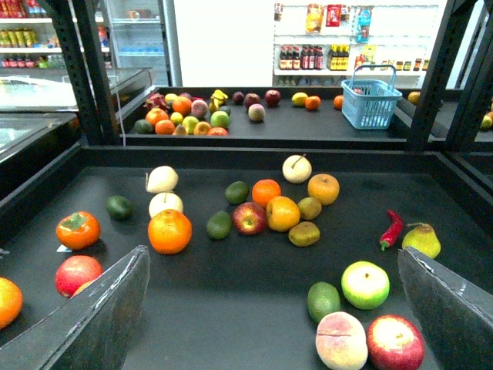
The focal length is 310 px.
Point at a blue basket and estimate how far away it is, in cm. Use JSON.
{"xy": [371, 102], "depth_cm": 138.8}
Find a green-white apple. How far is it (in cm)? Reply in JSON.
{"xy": [365, 284], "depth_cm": 53.8}
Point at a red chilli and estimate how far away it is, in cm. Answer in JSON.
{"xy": [390, 229], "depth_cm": 72.9}
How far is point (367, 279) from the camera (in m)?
0.54
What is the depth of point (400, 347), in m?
0.43
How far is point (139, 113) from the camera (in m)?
1.52
